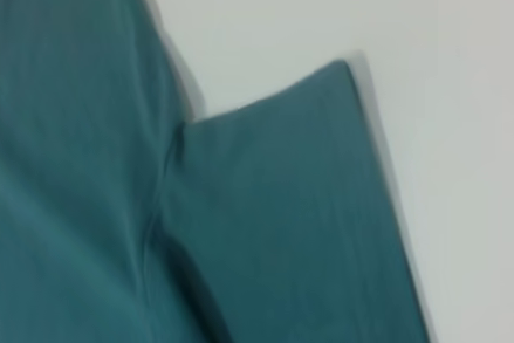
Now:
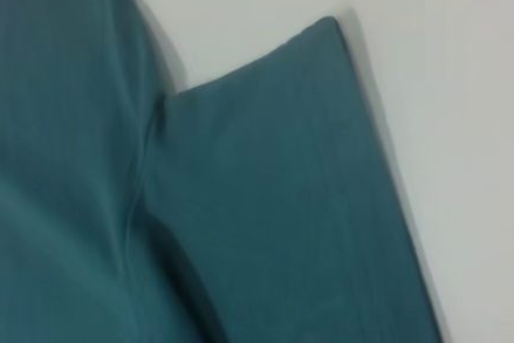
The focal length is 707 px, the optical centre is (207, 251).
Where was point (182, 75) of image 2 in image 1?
[200, 102]
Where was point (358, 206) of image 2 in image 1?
[363, 237]
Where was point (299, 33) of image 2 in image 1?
[312, 73]
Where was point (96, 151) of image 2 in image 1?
[116, 171]
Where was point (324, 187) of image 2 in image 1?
[332, 218]
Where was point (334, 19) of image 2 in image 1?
[345, 62]
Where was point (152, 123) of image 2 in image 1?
[171, 148]
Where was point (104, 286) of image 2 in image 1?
[121, 299]
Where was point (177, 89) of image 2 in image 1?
[195, 116]
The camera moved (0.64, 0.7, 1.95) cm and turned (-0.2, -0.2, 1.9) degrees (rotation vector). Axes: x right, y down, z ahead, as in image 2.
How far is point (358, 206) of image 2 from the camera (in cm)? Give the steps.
Match in image 1: (363, 237)
Lens distortion: small
Without the rotation = (363, 237) rotated by (0.2, 0.2, -1.9) degrees = (365, 229)
Disparity in y = 229 - 206 = 23 px
Pixels from centre = 229 - 251 = -22 px
Depth = (focal length * move down - pixels from centre * move ahead) / disparity = (707 * 0.7 - (-22) * 1.95) / 23 = (494.9 - (-42.9)) / 23 = 537.8 / 23 = 23.4 cm
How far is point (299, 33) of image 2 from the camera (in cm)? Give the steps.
Match in image 1: (312, 73)
Lens distortion: small
Without the rotation = (312, 73) rotated by (0.2, 0.2, -1.9) degrees = (309, 67)
Disparity in y = 67 - 33 = 34 px
Pixels from centre = 67 - 251 = -184 px
Depth = (focal length * move down - pixels from centre * move ahead) / disparity = (707 * 0.7 - (-184) * 1.95) / 34 = (494.9 - (-358.8)) / 34 = 853.7 / 34 = 25.1 cm
